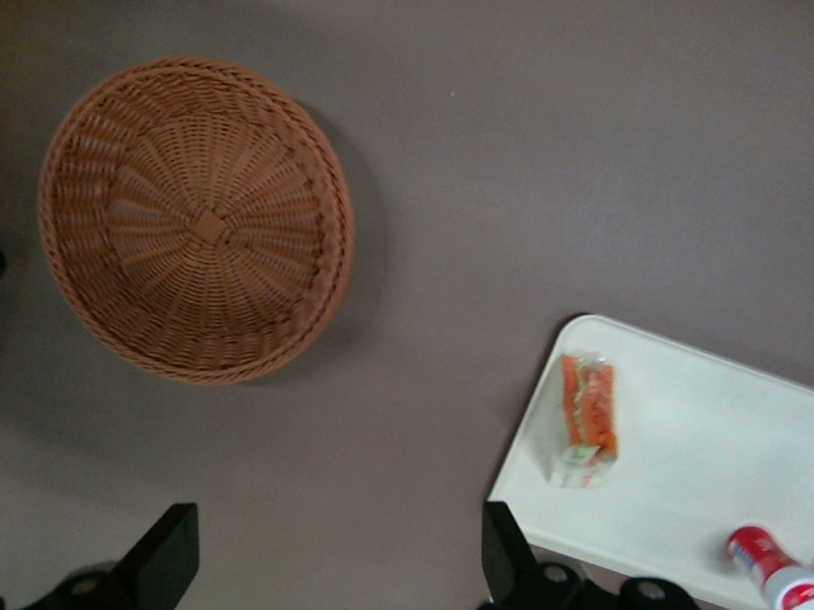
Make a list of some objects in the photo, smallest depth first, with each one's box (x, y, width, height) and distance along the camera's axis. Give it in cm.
red and white bottle: [726, 526, 88, 84], 46.7 cm
brown wicker basket: [39, 57, 315, 327], 48.1 cm
orange packaged food: [551, 355, 67, 133], 48.5 cm
white tray: [490, 315, 324, 295], 52.0 cm

